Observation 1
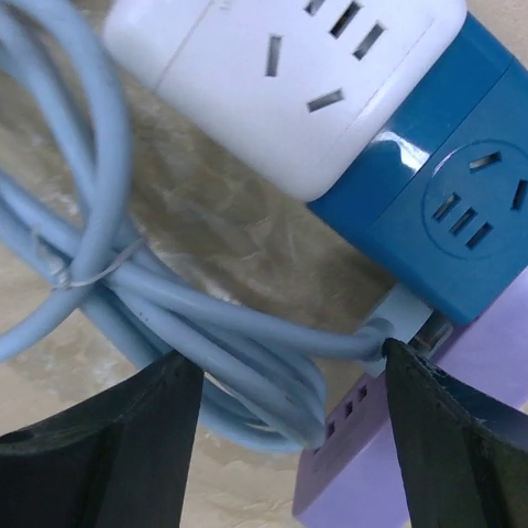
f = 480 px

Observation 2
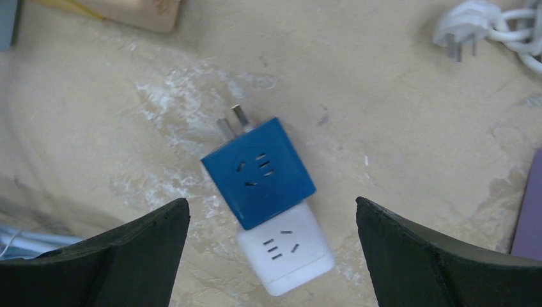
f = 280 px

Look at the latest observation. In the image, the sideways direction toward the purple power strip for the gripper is right.
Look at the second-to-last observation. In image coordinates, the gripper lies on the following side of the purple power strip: left.
